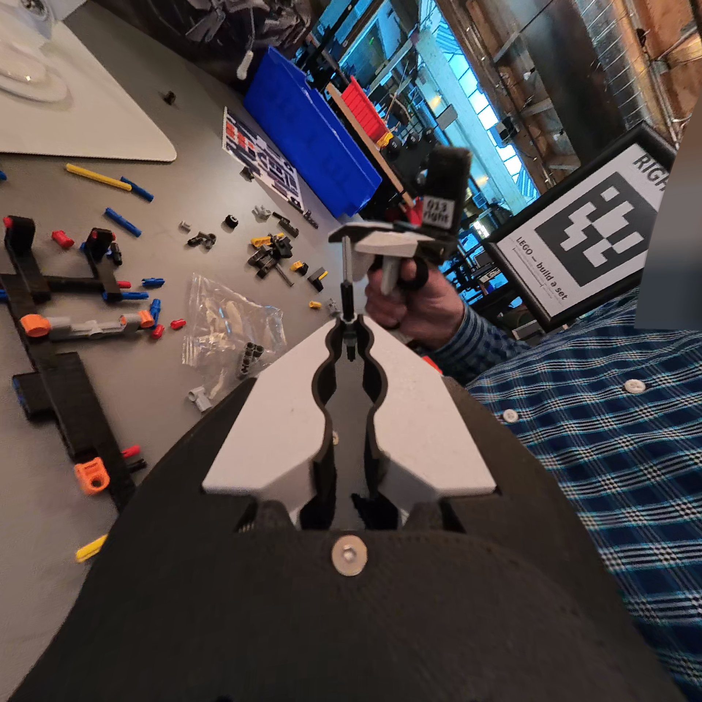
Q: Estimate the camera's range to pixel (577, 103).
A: About 320.7 cm
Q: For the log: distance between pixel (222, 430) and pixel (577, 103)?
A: About 484.1 cm
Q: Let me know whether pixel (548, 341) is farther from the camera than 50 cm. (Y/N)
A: N
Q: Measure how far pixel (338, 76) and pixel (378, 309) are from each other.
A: About 535.4 cm
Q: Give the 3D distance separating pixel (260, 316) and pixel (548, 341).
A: About 31.2 cm
